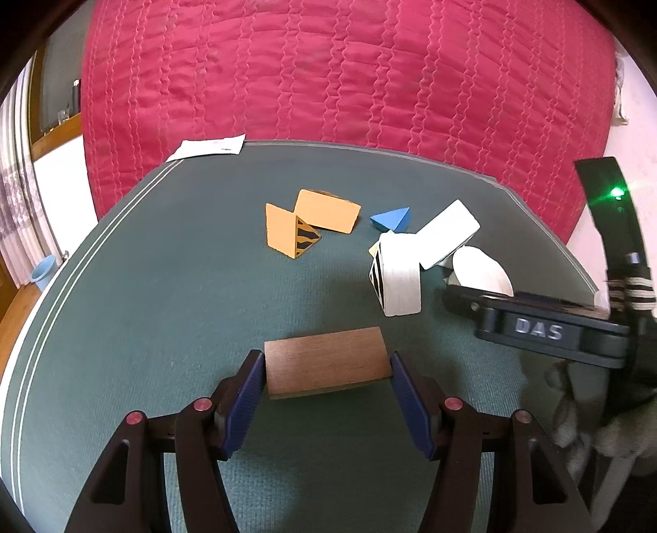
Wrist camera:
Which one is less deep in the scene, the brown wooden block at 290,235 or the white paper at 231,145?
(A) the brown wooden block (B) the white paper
A
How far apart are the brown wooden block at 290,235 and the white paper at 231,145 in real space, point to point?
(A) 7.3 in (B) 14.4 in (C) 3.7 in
B
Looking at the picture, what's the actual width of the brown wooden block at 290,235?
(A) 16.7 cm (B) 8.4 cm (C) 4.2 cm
C
